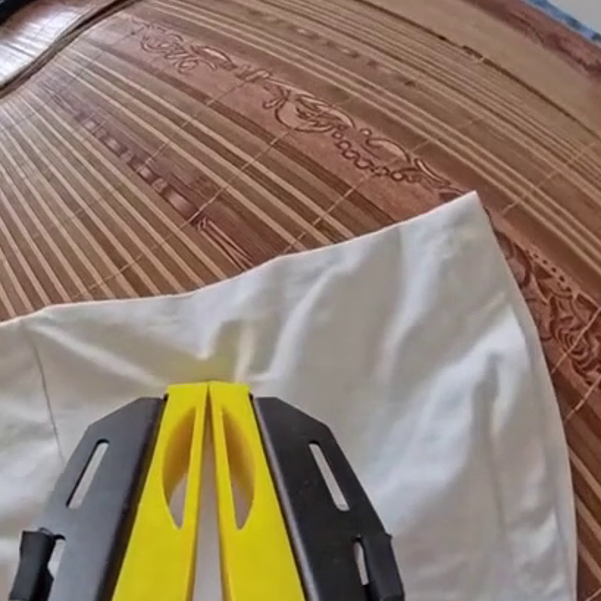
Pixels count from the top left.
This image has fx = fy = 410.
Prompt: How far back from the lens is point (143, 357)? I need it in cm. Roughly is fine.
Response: 27 cm

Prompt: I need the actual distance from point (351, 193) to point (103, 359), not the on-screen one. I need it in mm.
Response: 243 mm

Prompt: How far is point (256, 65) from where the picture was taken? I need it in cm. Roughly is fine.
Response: 48 cm

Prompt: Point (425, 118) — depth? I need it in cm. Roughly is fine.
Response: 43 cm

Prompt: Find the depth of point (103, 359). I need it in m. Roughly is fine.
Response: 0.27 m

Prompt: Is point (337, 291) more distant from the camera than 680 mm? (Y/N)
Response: N

